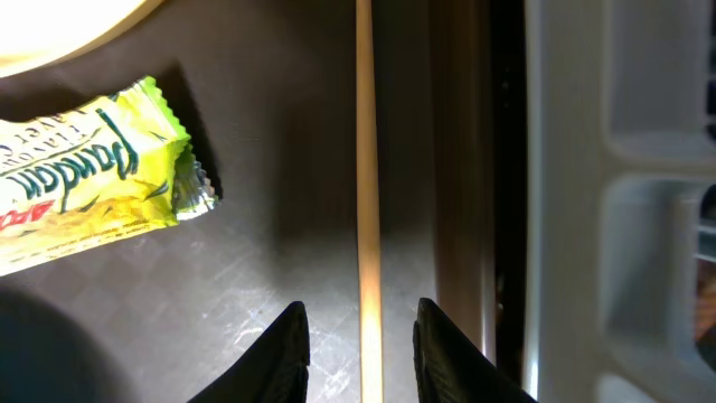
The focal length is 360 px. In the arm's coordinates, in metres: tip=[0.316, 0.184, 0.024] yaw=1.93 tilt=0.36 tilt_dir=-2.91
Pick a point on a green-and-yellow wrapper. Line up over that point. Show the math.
Green-and-yellow wrapper: pixel (103, 177)
Where the gripper would land: (350, 293)
Gap right in the picture ~ -0.078 m
Gap up in the picture ~ 0.040 m
Picture right, in the arm's axes = (cos(yaw), sin(yaw)) = (cos(1.93), sin(1.93)) = (-0.352, 0.936)
Picture up, in the arm's axes = (-sin(yaw), cos(yaw)) = (-0.936, -0.352)
Move = gap right * picture right + gap up * picture up = -0.078 * (-0.352, 0.936) + 0.040 * (-0.936, -0.352) = (-0.010, -0.087) m
Goal = tip + move = (0.316, 0.184) + (-0.010, -0.087) = (0.306, 0.097) m
Length of the move = sqrt((-0.010)**2 + (-0.087)**2) = 0.088 m
Lined up before moving (within 0.02 m)? 0.088 >= 0.02, so no
